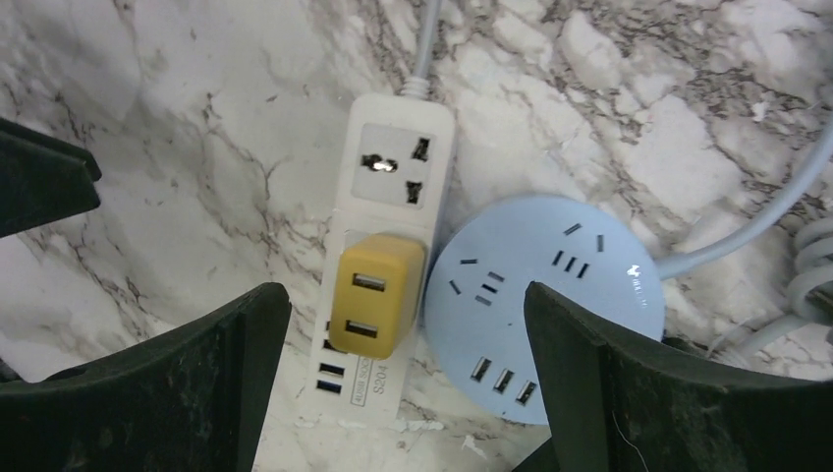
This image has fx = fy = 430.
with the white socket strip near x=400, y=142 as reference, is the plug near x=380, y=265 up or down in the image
Down.
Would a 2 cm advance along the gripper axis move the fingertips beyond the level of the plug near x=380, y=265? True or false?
True.
